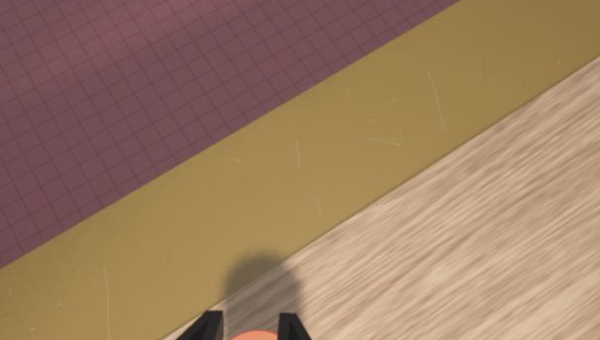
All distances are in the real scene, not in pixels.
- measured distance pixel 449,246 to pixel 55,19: 118.6 cm.
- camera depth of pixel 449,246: 37.3 cm.
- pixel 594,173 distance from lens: 38.9 cm.
